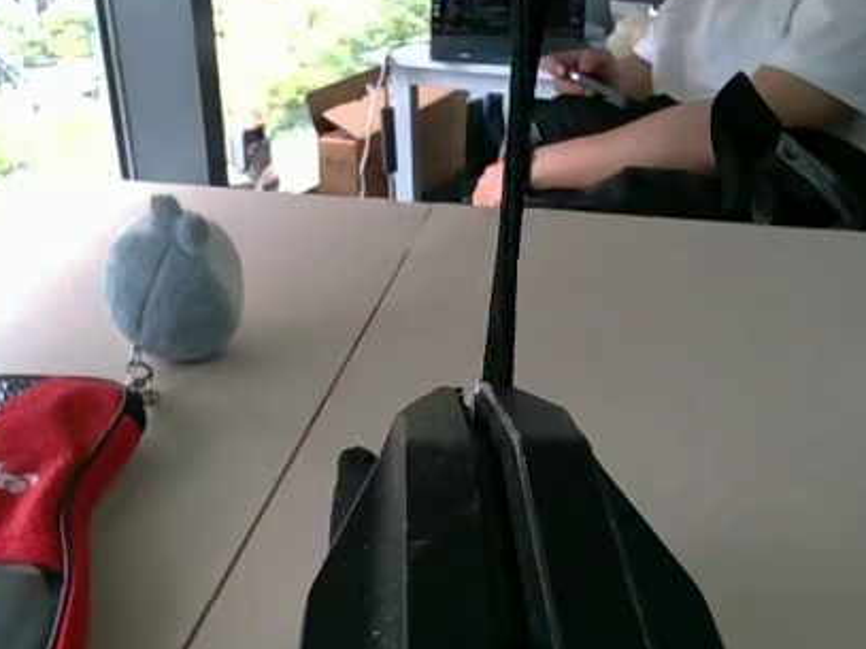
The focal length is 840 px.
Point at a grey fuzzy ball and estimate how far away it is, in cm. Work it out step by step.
Position in the image: (171, 277)
Edge pixels: (135, 350), (214, 222)
Span in pixels = √((214 − 135)² + (350 − 222)²) = 150 px
Physical span ≈ 7.4 cm
Depth = focal length × physical span ÷ span in pixels = 840 × 7.4 ÷ 150 = 41.4 cm
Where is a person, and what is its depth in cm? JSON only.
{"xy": [762, 45], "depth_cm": 87.2}
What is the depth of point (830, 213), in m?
0.783
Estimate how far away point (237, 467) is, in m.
0.348
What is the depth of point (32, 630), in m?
0.254
